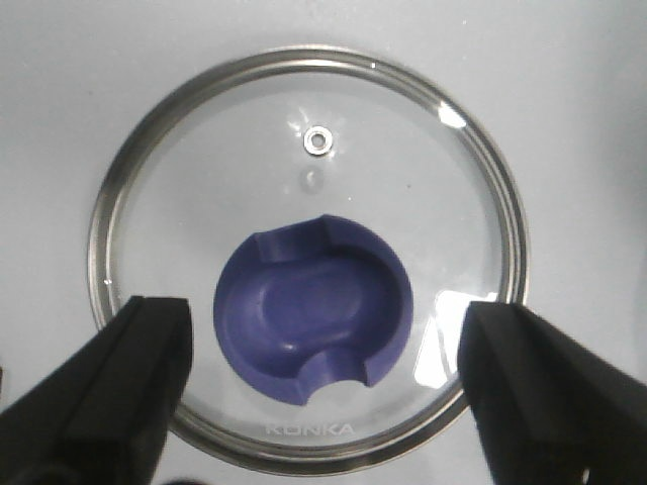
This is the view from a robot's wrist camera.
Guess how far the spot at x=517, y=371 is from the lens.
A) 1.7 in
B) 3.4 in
B) 3.4 in
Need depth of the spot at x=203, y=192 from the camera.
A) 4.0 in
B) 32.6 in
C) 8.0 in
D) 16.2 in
C) 8.0 in
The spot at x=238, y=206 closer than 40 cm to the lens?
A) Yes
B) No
A) Yes
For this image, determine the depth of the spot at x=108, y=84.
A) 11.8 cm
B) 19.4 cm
B) 19.4 cm
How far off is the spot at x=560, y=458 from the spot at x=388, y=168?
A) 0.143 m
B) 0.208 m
A) 0.143 m
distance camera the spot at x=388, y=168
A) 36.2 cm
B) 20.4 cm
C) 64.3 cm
B) 20.4 cm
